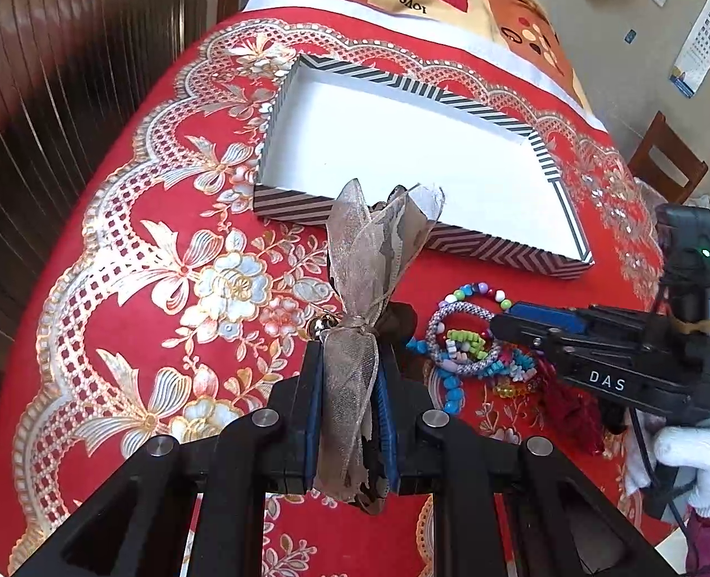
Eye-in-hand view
[request] Compute the depth of the striped shallow box at pixel column 296, row 203 in camera coordinates. Roughly is fine. Answer in a sentence.
[reply] The distance between the lens and the striped shallow box at pixel column 296, row 203 is 0.23 meters.
[request] What's the front-to-back distance from point column 227, row 369 to point column 629, row 189, relative to the camera? Roughly is fine. Answer in a sentence.
[reply] The additional distance from the camera to point column 629, row 189, beyond point column 227, row 369, is 0.29 meters.
[request] Distance from camera to point column 458, row 123: does it exceed 0.18 meters? True or false?
[reply] true
[request] Which is the far one, point column 479, row 166 or point column 369, row 297? Answer in a sentence.
[reply] In terms of distance to the camera, between point column 479, row 166 and point column 369, row 297 the larger belongs to point column 479, row 166.
[request] Where along the depth axis is point column 568, row 238, counting from the camera? Roughly is fine. Answer in a sentence.
[reply] Seen from the camera, point column 568, row 238 lies at a depth of 0.33 meters.
[request] Please report the distance between the lens and point column 471, row 406. Roughly is fine. Answer in a sentence.
[reply] The camera is separated from point column 471, row 406 by 0.23 meters.
[request] Could you work out the distance between point column 629, row 189 and point column 568, row 238? Roughly is fine. Answer in a sentence.
[reply] Point column 568, row 238 lies at a distance from point column 629, row 189 of about 0.37 meters.
[request] Find the real distance, not the image one, between the striped shallow box at pixel column 296, row 203 and point column 227, row 369. Roughly is fine. Answer in a sentence.
[reply] As the crow flies, the striped shallow box at pixel column 296, row 203 to point column 227, row 369 is 0.12 meters.
